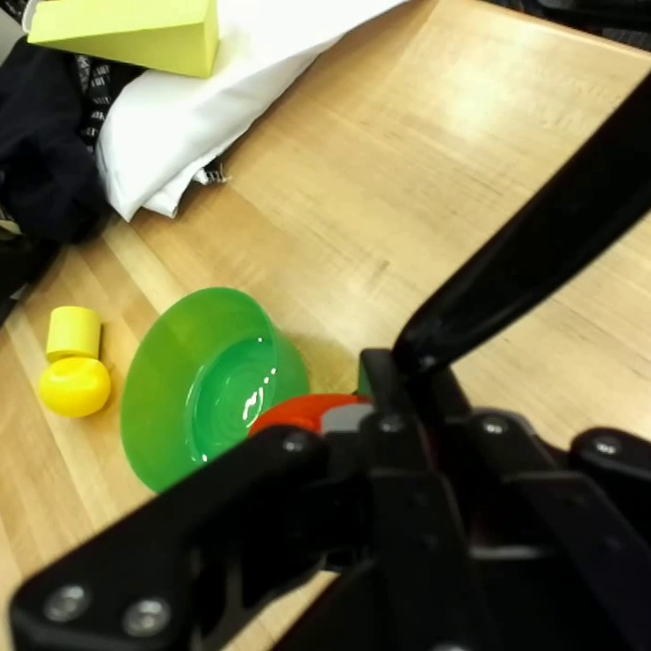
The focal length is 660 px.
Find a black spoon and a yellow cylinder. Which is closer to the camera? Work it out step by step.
Black spoon: pixel (576, 198), depth ≈ 10.1 cm
Yellow cylinder: pixel (75, 333), depth ≈ 49.1 cm
Compare the depths: 10.1 < 49.1
Closer to the camera: black spoon
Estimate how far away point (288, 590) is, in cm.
11.7
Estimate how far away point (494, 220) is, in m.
0.345
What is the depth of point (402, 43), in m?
0.428
